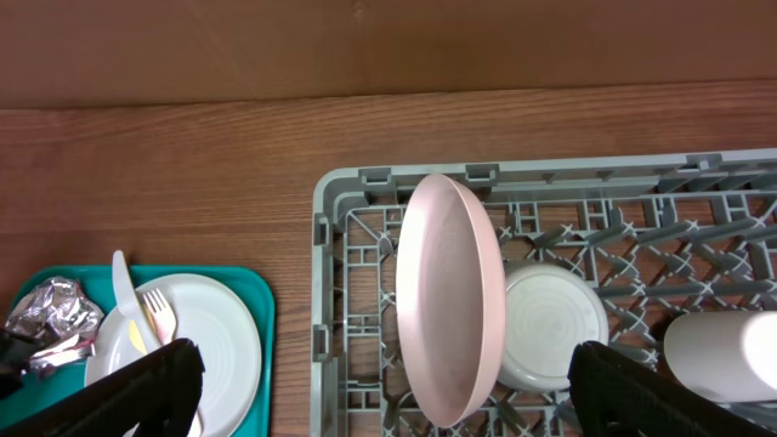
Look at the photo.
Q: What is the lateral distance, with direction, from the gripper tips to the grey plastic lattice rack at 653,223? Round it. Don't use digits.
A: right by twenty-eight centimetres
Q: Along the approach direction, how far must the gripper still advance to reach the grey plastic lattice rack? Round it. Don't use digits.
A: thirty centimetres
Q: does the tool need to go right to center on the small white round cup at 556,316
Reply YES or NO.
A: YES
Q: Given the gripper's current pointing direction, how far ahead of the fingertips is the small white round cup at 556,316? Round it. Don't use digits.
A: eighteen centimetres
